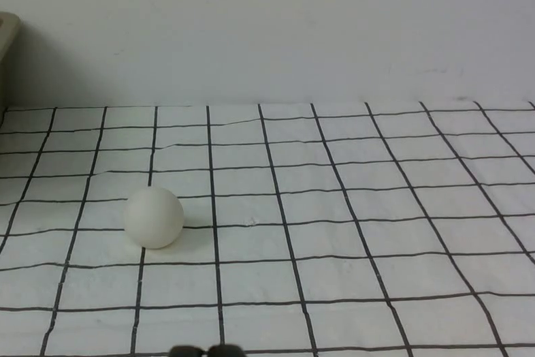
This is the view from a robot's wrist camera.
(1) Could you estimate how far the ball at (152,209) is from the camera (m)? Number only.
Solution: 0.386
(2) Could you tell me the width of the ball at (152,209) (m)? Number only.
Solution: 0.038
